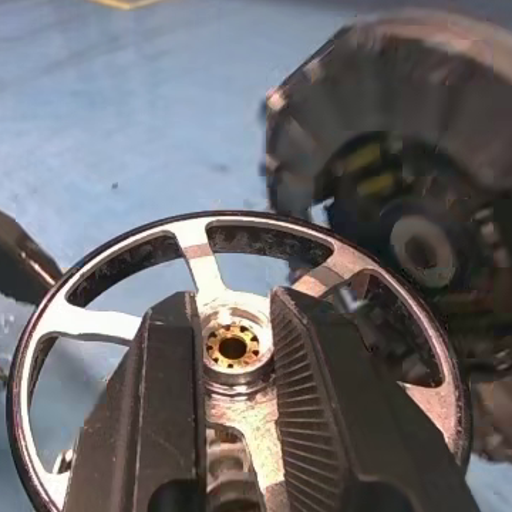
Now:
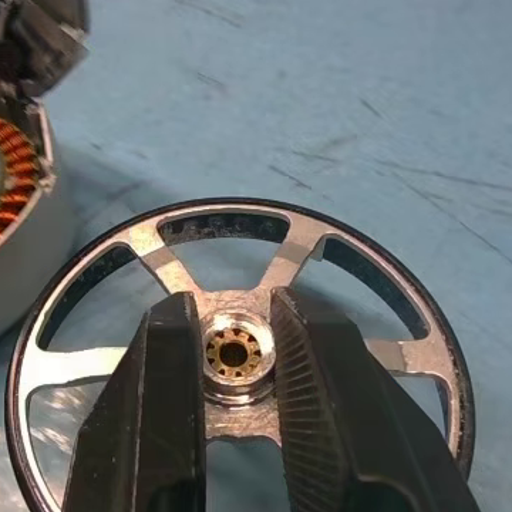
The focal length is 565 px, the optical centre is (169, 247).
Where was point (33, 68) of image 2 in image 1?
hidden
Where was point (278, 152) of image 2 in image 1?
out of view
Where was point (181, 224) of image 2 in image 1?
moved
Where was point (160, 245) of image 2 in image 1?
moved
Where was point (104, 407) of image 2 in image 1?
on the gripper
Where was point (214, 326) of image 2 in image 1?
moved
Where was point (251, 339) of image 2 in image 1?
moved
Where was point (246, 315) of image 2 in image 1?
moved
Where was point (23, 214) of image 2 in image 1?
out of view
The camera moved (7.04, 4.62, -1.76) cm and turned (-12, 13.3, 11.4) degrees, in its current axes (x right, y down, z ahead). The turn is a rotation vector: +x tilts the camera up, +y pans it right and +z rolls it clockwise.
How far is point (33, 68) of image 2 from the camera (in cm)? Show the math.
In image 1: hidden, so can't triangulate
Estimated depth ≈ 15.3 cm
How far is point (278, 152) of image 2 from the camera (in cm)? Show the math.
In image 1: out of view, so can't triangulate
Estimated depth ≈ 18.8 cm
